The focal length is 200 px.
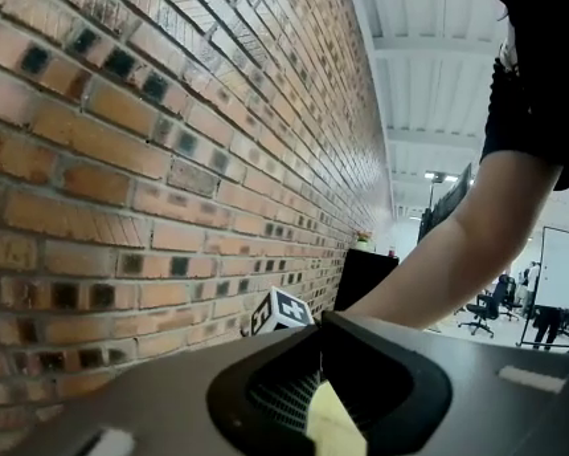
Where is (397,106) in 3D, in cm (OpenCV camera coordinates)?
(148.0, -165.9, 214.3)

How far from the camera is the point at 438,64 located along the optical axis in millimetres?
1255

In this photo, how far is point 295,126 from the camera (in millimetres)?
650

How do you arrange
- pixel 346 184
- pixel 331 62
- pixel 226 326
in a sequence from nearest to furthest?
pixel 226 326 < pixel 331 62 < pixel 346 184

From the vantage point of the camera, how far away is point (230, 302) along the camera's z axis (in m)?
0.567

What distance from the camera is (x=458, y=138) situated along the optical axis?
2.162 m

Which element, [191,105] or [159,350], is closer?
[191,105]

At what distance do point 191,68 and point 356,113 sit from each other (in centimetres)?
115.7

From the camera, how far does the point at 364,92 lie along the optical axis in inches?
48.10

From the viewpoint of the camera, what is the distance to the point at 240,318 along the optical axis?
2.008ft

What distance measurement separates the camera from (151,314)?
373 millimetres

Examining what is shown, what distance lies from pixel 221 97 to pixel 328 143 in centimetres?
62.4

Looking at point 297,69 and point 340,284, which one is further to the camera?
point 340,284

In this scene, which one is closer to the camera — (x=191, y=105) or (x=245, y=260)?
(x=191, y=105)

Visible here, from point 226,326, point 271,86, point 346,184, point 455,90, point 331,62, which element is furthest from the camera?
point 455,90

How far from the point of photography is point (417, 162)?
10.701 ft

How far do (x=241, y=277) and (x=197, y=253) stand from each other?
0.575ft

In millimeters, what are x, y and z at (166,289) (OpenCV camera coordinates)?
(-251, 129, 397)

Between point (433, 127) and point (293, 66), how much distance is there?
295.1 centimetres

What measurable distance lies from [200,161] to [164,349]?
0.424m

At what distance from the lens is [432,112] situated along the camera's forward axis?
6.437 feet

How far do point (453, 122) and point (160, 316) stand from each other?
3457 mm

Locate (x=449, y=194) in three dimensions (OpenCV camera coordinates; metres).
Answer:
(1.198, -0.242, 1.144)
